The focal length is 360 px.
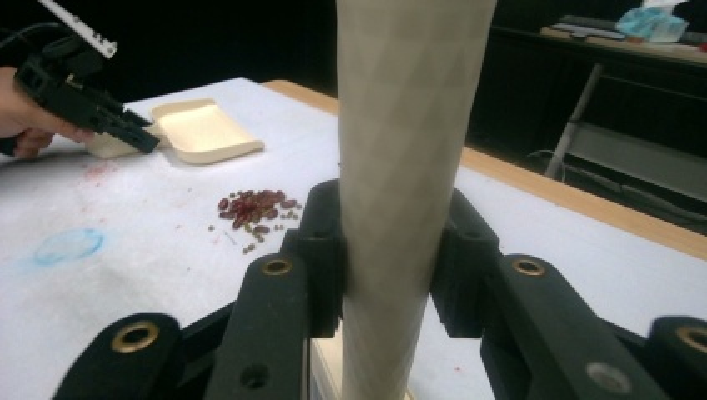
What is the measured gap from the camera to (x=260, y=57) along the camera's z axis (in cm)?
139.0

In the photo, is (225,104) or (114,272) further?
(225,104)

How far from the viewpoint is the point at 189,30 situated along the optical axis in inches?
44.52

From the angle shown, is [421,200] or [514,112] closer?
[421,200]

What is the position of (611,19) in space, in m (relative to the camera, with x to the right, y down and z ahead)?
(0.994, -0.696, 1.385)

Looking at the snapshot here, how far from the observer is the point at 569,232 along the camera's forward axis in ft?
1.225

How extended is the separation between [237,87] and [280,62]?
90.1cm

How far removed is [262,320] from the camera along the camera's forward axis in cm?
5.7

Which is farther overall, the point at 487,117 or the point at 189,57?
the point at 487,117

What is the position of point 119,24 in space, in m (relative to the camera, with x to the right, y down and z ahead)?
(-0.631, -0.475, 0.971)

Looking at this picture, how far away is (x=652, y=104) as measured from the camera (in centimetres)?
129.9

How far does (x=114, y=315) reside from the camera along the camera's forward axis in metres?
0.256

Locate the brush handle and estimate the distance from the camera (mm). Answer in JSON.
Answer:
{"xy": [401, 125], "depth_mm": 63}

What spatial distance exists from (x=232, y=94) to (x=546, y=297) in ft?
2.119

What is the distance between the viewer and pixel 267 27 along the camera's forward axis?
1.361 m

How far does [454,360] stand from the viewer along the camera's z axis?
25.0 cm

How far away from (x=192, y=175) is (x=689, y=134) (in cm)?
163.1

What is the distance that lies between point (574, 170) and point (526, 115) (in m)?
0.373
